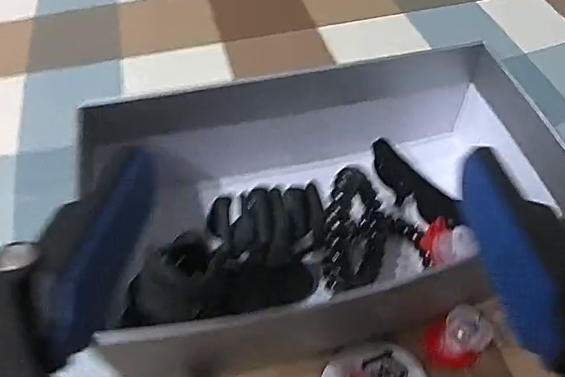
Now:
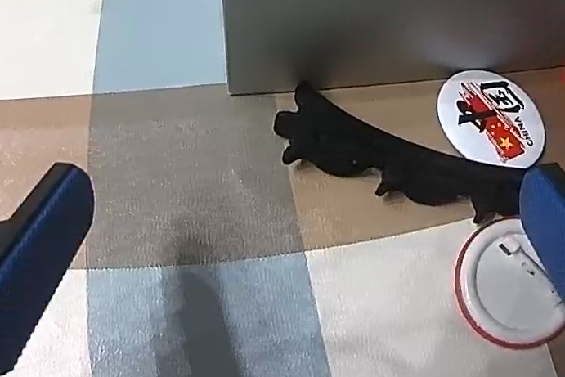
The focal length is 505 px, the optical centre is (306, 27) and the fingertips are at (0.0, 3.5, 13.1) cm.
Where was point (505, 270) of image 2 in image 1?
out of view
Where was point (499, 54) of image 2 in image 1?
[383, 328]
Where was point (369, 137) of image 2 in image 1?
out of view
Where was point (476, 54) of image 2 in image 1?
[358, 334]
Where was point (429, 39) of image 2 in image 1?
[308, 340]
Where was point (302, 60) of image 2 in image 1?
[193, 363]
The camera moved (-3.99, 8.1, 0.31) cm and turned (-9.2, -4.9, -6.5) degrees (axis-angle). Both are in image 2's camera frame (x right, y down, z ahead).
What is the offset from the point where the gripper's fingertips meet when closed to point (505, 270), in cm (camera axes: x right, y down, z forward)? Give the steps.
In image 1: out of view, so can't triangulate
Depth by eye ≈ 13.1 cm
Right of the camera ≈ 6.0 cm
Down from the camera ≈ 7.3 cm
Offset = (right, down, depth) − fingertips = (6.0, 7.3, 13.1) − (0.0, 3.5, 13.1) = (6.0, 3.8, 0.0) cm
Between the fingers? no
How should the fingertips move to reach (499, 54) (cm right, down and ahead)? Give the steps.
In image 1: (383, 328)
Lens distortion: too large to triangulate
Depth by eye ≈ 17.5 cm
Right of the camera ≈ 7.1 cm
Down from the camera ≈ 1.0 cm
Offset = (right, down, depth) − fingertips = (7.1, 1.0, 17.5) − (0.0, 3.5, 13.1) = (7.1, -2.5, 4.4) cm
Between the fingers? no
